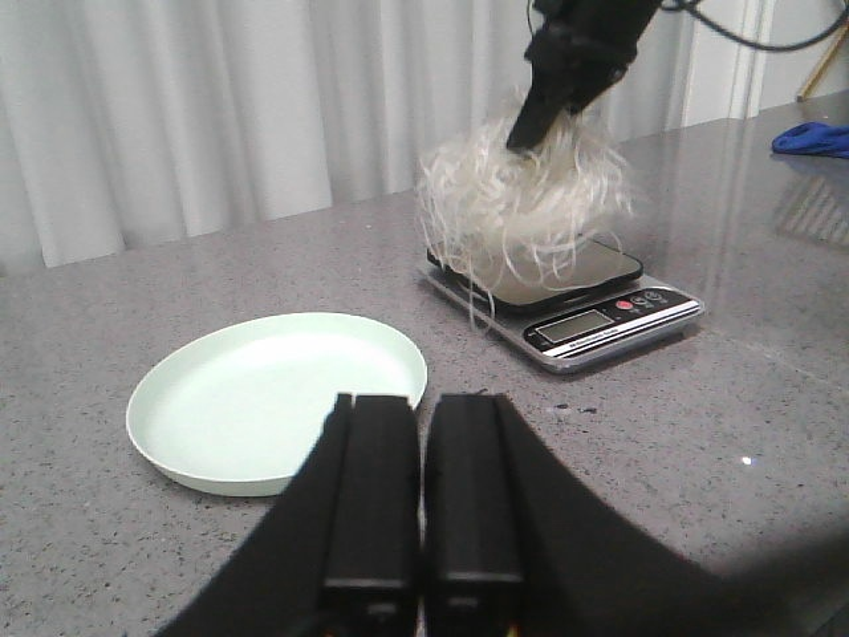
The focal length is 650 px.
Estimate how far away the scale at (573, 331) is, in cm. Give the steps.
Actual span ~ 16.8 cm
Edge pixels: (474, 316), (700, 301)
Span in the image = sqrt((700 - 474)**2 + (316 - 301)**2) = 226 px
Depth = focal length * actual span / span in the image = 650 * 16.8 / 226 = 48.3 cm
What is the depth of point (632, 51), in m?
0.427
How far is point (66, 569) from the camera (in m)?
0.315
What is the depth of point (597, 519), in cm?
7.6
